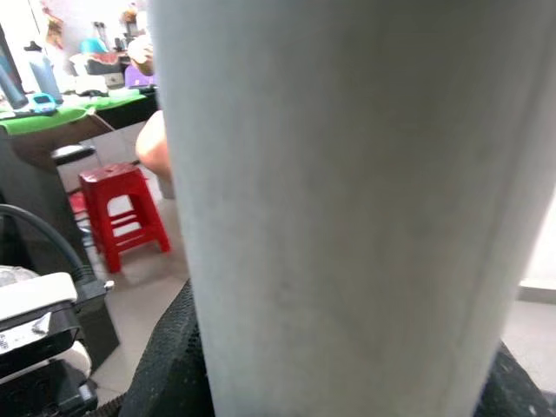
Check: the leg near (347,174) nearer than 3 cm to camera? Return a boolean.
False

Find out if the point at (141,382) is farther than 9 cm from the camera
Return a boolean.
False

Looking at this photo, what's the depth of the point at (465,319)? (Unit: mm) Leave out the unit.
53

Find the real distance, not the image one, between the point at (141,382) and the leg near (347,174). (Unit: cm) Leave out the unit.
5.1

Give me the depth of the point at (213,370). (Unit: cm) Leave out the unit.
6.4

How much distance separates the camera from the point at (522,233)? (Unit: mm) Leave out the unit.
51

